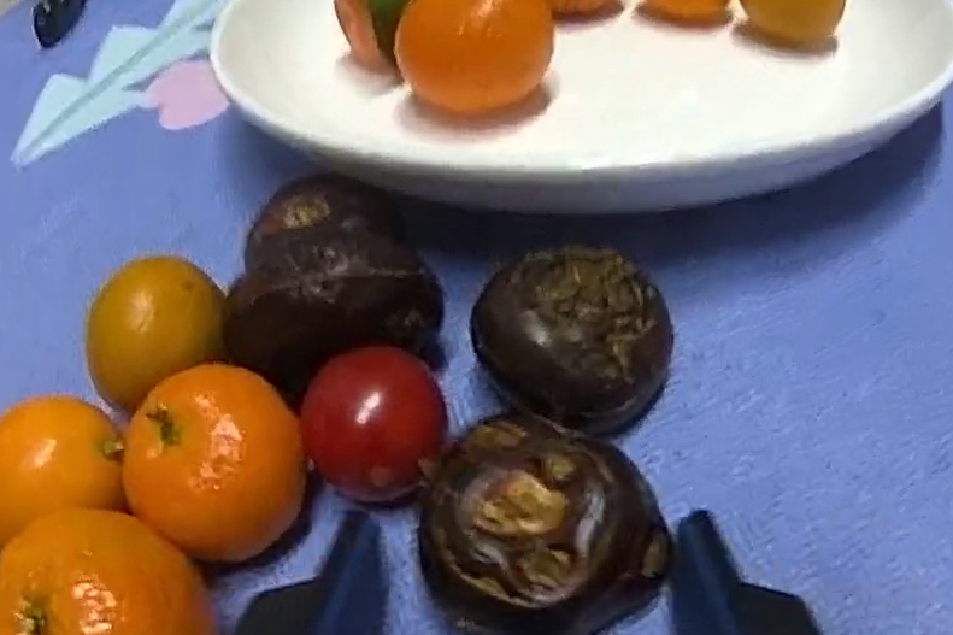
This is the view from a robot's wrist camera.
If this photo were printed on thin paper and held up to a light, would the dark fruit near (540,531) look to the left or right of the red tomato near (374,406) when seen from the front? right
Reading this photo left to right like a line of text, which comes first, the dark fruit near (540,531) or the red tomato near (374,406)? the red tomato
